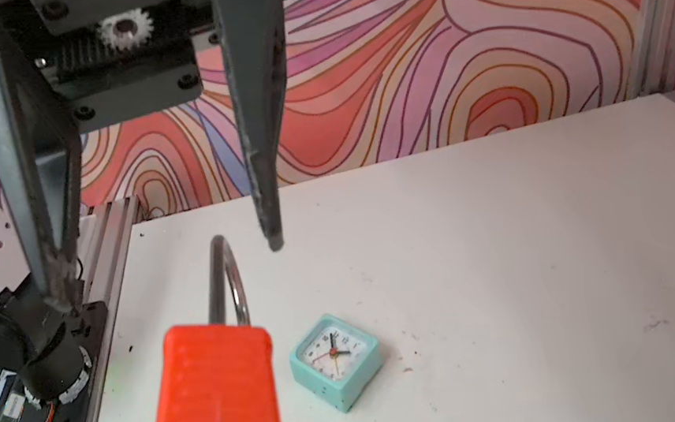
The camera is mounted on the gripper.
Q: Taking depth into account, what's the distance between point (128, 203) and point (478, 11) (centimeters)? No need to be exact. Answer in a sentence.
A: Measured point to point, point (128, 203) and point (478, 11) are 54 centimeters apart.
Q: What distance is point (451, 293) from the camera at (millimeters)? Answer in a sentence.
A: The z-distance from the camera to point (451, 293) is 564 millimeters.
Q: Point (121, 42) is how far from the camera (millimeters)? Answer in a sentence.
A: The camera is separated from point (121, 42) by 165 millimeters.
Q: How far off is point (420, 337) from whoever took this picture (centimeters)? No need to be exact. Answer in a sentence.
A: The camera is separated from point (420, 337) by 53 centimeters.
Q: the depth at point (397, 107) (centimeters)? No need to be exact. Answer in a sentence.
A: Measured from the camera, point (397, 107) is 78 centimeters away.
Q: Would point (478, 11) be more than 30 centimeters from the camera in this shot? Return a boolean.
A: True
